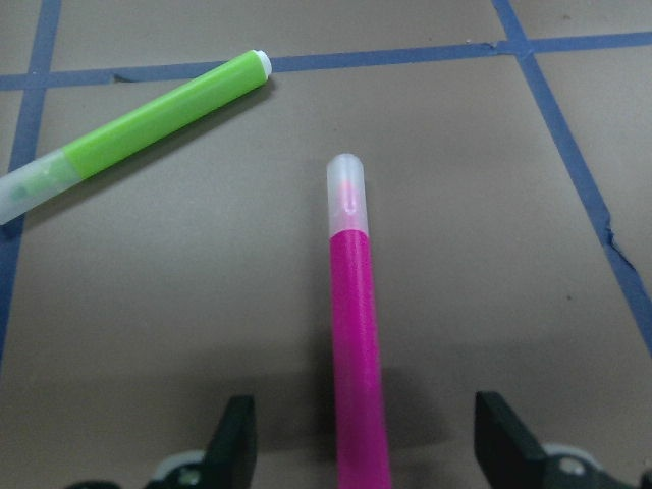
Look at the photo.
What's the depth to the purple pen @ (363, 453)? From the viewpoint of this photo, the purple pen is 0.144 meters away.
